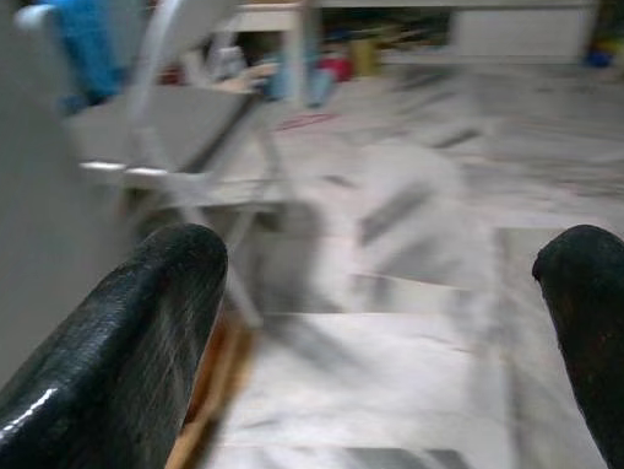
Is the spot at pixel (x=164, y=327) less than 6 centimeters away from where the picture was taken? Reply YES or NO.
NO
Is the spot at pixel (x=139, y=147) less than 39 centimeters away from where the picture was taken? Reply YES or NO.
NO
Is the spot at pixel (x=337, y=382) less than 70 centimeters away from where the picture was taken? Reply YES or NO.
NO
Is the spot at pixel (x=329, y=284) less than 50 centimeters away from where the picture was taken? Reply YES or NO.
NO
